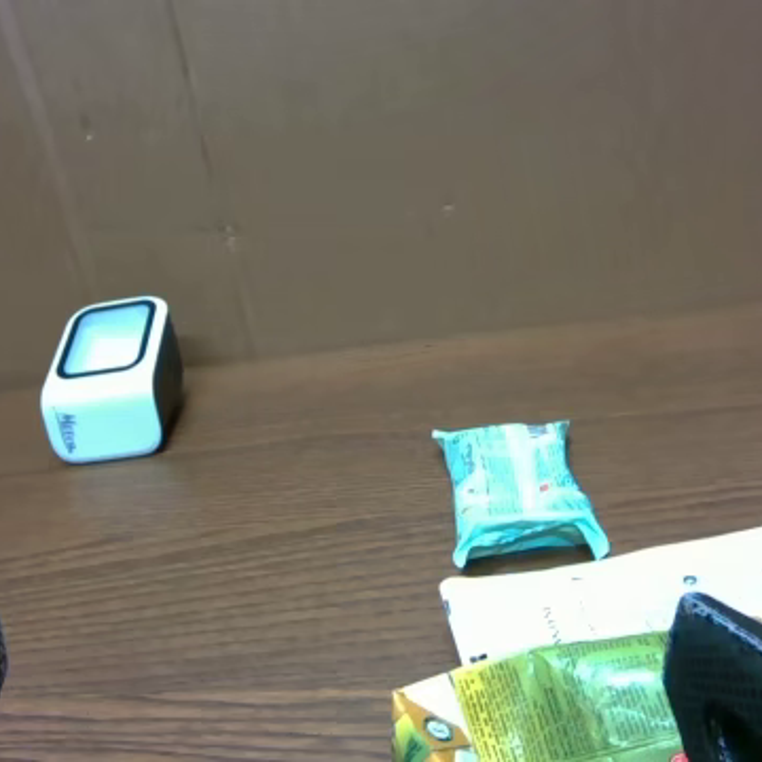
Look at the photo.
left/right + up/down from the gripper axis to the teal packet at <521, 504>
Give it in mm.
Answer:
Right 98mm and down 138mm.
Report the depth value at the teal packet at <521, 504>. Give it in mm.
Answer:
About 359mm.
